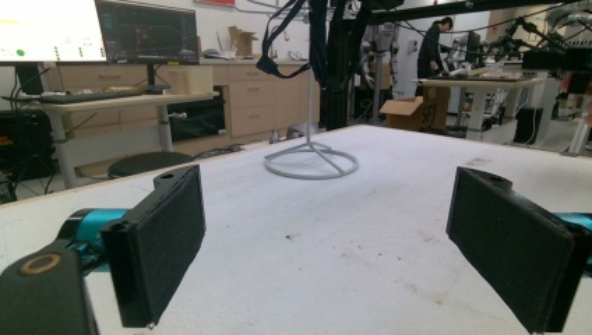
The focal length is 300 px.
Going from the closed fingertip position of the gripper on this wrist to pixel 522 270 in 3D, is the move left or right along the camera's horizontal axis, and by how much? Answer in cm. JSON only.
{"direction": "right", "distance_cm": 4.1}

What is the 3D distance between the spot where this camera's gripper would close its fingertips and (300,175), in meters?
0.276

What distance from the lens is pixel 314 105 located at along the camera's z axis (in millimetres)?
3711

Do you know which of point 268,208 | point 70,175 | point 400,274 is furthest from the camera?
point 70,175

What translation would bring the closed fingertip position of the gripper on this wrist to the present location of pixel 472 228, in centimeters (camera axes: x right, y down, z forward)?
(4.2, 1.0, -2.6)

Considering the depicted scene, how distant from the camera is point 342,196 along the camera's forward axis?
1.106 ft

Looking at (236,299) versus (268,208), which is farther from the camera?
(268,208)

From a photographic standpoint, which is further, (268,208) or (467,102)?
(467,102)

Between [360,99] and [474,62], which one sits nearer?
[474,62]

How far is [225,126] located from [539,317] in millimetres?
3104

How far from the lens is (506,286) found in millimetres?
72

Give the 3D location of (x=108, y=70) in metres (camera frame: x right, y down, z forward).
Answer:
(-1.360, -0.700, 2.176)

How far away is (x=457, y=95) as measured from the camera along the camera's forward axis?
3709mm

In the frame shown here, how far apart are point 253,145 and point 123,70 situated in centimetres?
129.1

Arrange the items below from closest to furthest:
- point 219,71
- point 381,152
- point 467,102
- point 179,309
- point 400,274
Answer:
point 179,309 < point 400,274 < point 381,152 < point 219,71 < point 467,102

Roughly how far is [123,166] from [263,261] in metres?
1.116

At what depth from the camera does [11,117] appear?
79.71 inches

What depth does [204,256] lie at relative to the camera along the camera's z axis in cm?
23.2

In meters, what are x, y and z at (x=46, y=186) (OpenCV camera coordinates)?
(-1.713, 0.131, 2.062)

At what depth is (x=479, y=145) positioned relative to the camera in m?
0.556

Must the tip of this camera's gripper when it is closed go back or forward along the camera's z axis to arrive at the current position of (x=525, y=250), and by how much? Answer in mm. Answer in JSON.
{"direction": "back", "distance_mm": 47}

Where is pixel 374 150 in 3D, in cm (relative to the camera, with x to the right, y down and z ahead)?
(13.6, -3.0, 52.6)

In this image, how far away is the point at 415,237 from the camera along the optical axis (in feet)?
0.837

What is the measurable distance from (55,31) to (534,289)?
1819mm

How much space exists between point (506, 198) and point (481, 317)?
14.0cm

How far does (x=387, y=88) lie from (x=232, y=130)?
6.394ft

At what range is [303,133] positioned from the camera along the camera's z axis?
2595 mm
